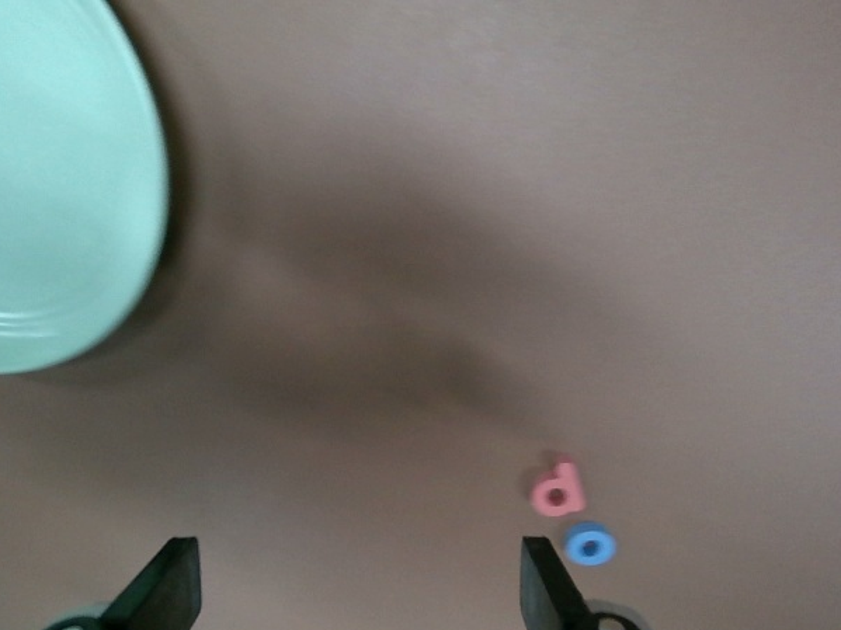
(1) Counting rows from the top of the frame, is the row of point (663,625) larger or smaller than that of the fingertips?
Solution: larger
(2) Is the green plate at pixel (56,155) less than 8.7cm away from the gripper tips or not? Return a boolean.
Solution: false
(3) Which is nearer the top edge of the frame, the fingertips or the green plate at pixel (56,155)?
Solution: the green plate at pixel (56,155)
